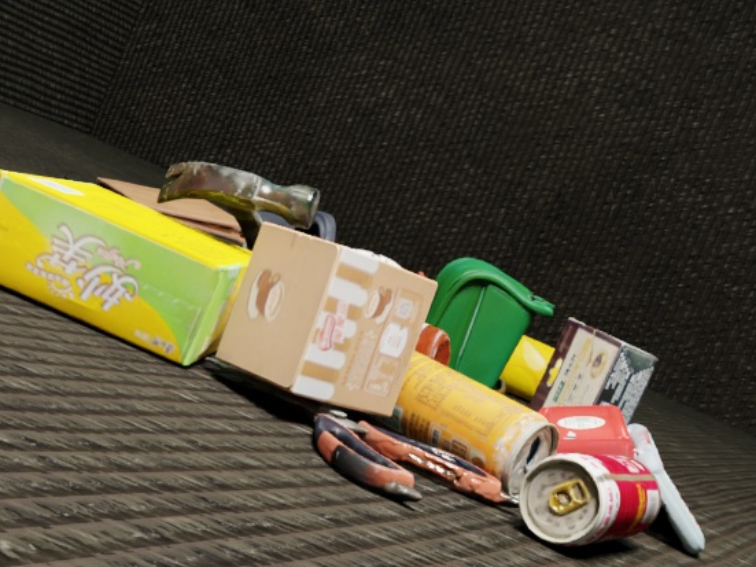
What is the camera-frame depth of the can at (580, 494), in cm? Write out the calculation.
Opposite edges: (518, 500), (660, 500)
Real span parallel to the image plane ≈ 8.7 cm
Apparent span = 660 - 518 = 142 px
Focal length ≈ 1260 px
Distance from the camera = focal length × real span / apparent span = 1260 × 8.7 / 142 = 77.2 cm
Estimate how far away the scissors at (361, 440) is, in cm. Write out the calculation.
Opposite edges: (210, 373), (506, 492)
Real span parallel to the image plane ≈ 19.1 cm
Apparent span = √((506 - 210)² + (492 - 373)²) = 319 px
Distance from the camera = focal length × real span / apparent span = 1260 × 19.1 / 319 = 75.4 cm
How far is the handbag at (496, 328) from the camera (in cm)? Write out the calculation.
Opposite edges: (437, 274), (525, 333)
Real span parallel to the image plane ≈ 10.8 cm
Apparent span = √((525 - 437)² + (333 - 274)²) = 106 px
Distance from the camera = focal length × real span / apparent span = 1260 × 10.8 / 106 = 128.4 cm
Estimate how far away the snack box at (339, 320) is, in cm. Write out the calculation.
Opposite edges: (235, 290), (413, 353)
Real span parallel to the image plane ≈ 11.9 cm
Apparent span = √((413 - 235)² + (353 - 290)²) = 189 px
Distance from the camera = focal length × real span / apparent span = 1260 × 11.9 / 189 = 79.3 cm
